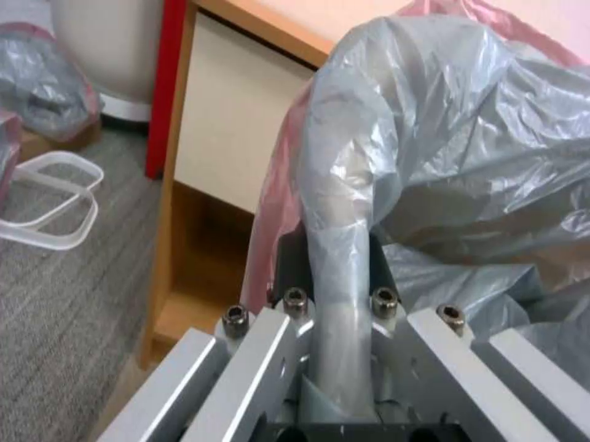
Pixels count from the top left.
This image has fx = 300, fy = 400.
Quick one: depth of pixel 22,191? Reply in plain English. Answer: About 0.627 metres.
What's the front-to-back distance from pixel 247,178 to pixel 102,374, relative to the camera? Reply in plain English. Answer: About 0.097 metres.
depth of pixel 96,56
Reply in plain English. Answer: Its depth is about 0.819 metres.
